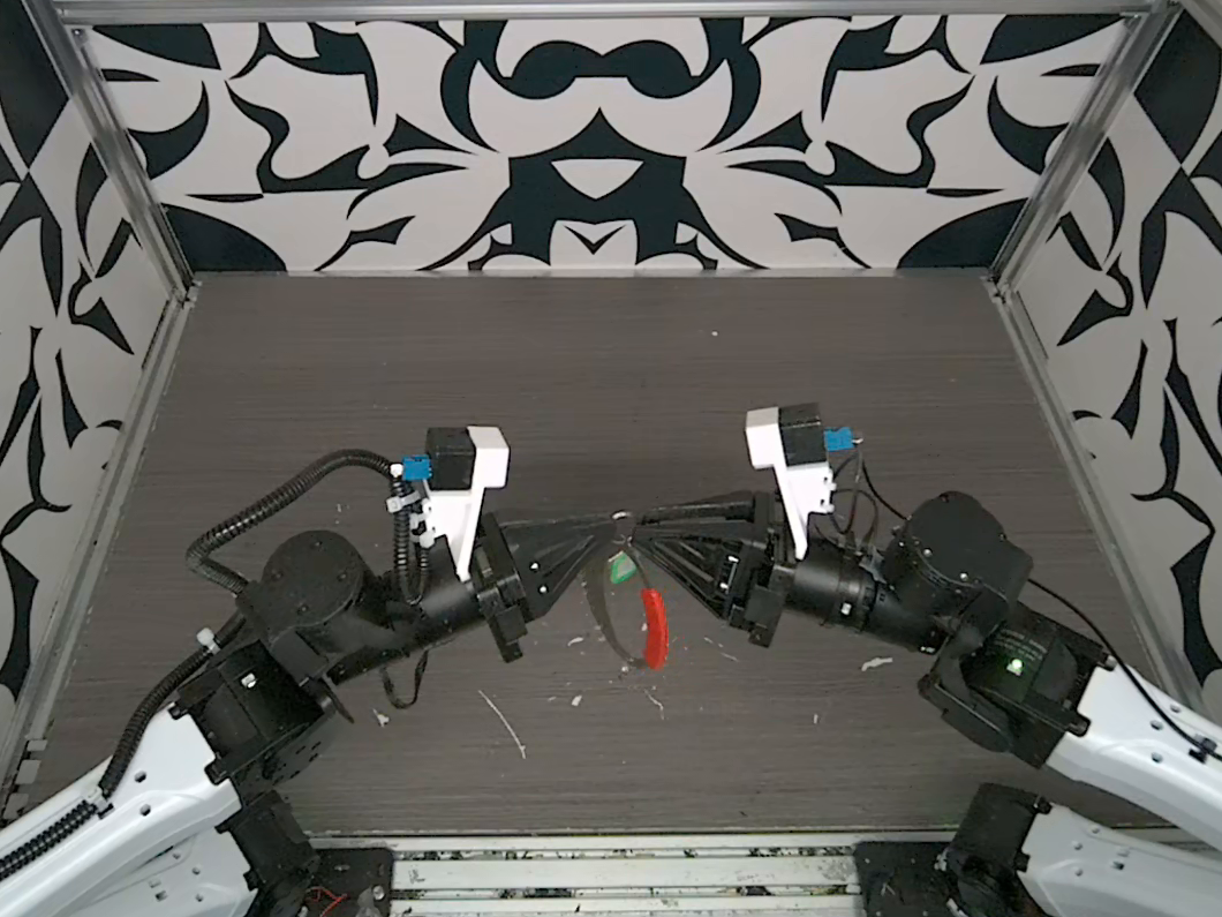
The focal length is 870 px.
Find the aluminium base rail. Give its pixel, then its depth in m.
(436, 896), 0.761 m
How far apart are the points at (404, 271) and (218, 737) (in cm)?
83.7
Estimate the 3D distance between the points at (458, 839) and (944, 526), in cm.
53.9
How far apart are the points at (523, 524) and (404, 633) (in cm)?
10.1
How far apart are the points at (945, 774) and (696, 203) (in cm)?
73.1
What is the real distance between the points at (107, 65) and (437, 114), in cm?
38.7
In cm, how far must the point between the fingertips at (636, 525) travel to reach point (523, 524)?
8.0
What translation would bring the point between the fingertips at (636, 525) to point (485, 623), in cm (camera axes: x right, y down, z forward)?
-9.8, 4.8, -6.3
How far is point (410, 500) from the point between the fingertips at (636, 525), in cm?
16.2
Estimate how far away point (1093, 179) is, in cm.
109.7
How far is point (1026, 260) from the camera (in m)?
1.220
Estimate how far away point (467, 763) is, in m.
0.825
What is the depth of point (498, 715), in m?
0.853
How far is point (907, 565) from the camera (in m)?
0.506
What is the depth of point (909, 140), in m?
1.123
